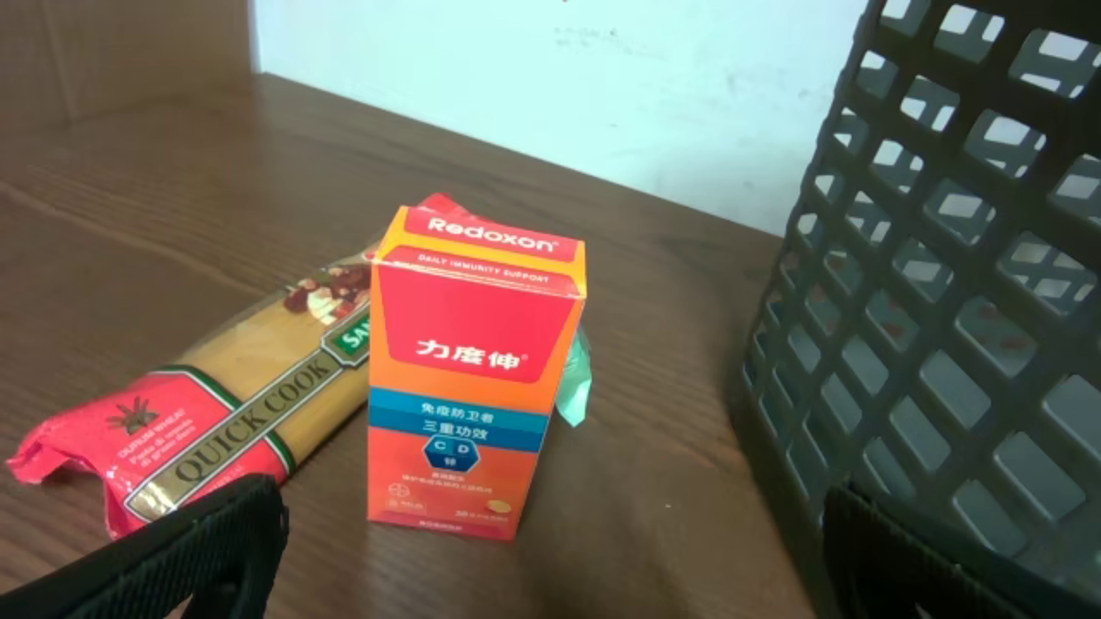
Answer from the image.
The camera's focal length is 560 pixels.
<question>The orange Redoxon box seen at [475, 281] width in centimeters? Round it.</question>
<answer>7cm.</answer>
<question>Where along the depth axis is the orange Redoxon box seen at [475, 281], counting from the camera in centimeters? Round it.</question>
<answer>18cm.</answer>
